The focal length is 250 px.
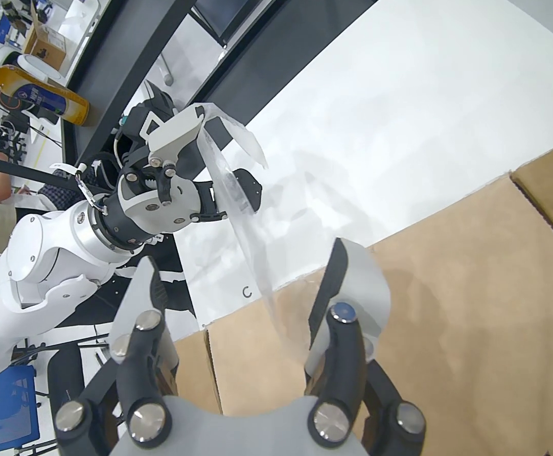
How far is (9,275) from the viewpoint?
22.2 cm

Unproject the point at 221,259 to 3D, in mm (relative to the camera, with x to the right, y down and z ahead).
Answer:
(-97, 60, 430)

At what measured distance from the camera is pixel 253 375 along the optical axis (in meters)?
0.180

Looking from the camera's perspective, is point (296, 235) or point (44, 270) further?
point (296, 235)

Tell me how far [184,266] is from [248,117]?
495 mm

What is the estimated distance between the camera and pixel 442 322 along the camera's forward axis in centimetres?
12.6

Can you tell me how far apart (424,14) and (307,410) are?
1.486ft

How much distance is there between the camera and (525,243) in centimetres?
11.5

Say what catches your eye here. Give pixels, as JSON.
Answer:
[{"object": "strip", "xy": [237, 218]}]

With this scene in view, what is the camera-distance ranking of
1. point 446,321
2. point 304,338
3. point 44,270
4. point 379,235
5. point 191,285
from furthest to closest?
1. point 191,285
2. point 379,235
3. point 44,270
4. point 304,338
5. point 446,321

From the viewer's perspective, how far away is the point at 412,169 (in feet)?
0.988

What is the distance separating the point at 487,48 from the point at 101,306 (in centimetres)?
99.3

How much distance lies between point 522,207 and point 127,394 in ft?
0.572

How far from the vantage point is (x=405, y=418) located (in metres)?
0.067

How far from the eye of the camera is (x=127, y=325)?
0.255 ft

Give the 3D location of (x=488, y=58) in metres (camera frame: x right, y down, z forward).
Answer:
(0.237, -0.189, 0.275)

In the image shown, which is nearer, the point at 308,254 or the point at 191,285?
the point at 308,254

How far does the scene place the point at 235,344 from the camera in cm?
19.4
